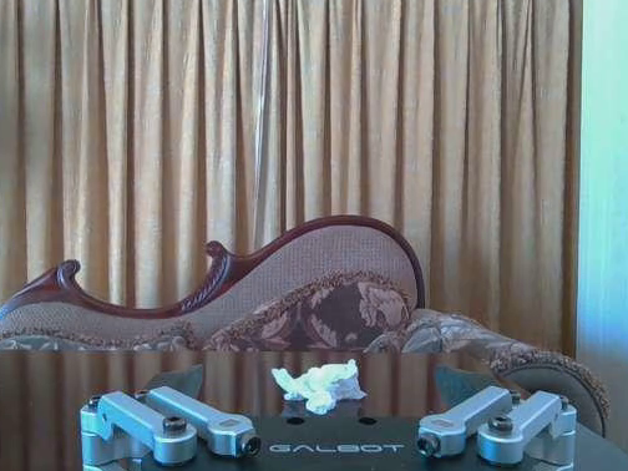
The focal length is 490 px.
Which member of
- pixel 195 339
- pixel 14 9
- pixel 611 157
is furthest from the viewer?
pixel 14 9

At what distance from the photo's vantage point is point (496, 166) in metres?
2.49

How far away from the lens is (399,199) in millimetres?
2482

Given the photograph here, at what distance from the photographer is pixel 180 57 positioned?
2391 mm

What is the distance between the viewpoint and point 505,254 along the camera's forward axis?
2.50 m

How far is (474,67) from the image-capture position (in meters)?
2.52

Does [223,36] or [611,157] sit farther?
[223,36]

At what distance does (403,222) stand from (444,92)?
0.68 meters

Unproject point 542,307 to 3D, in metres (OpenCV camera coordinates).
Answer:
(1.164, 0.366, 2.493)

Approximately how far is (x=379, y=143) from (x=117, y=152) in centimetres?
128.2

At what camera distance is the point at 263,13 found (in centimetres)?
240.5

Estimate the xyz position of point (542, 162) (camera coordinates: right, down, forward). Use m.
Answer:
(1.159, -0.368, 2.523)

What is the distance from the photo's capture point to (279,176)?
7.883 ft

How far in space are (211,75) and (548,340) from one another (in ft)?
7.01

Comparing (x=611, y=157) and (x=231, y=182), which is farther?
(x=231, y=182)

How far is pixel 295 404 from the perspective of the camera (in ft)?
1.53

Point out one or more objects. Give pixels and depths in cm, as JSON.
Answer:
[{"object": "sofa", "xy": [314, 289], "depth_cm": 161.7}]

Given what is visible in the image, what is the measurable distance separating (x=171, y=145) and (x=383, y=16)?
1.23 m
